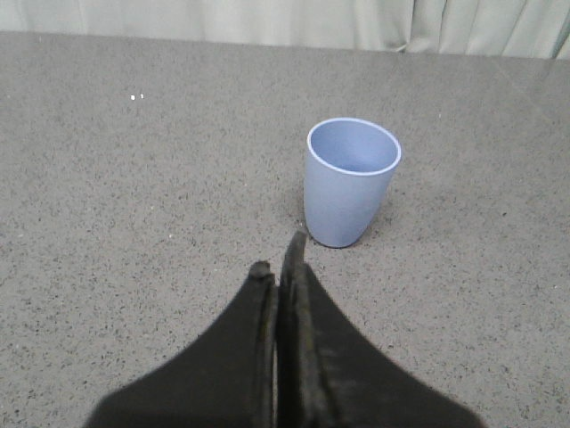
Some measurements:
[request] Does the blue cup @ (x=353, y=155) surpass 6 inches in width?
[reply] no
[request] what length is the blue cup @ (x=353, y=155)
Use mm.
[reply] 118 millimeters
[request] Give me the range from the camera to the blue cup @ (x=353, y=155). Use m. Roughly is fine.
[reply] 0.41 meters
